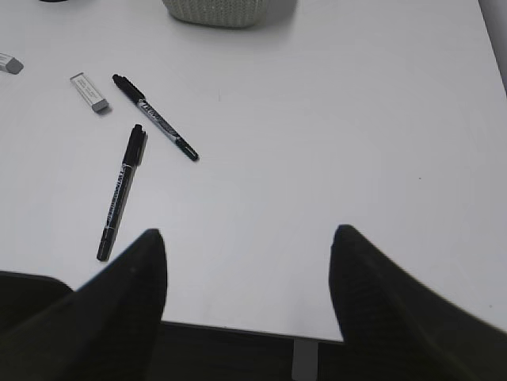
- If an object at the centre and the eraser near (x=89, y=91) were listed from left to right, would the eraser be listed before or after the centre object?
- Before.
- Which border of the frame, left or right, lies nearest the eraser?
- Left.
